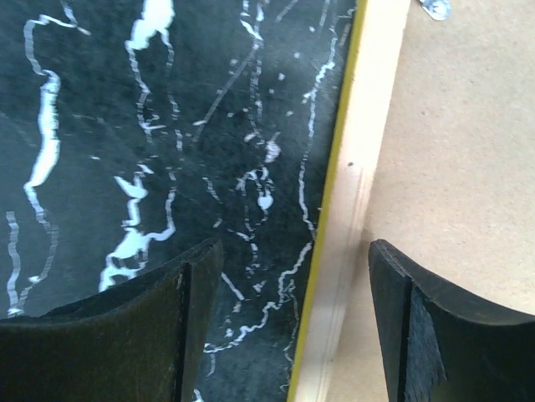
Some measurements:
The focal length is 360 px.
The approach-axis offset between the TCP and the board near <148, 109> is 4.3 cm.
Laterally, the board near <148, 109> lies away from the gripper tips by 5.9 cm left.
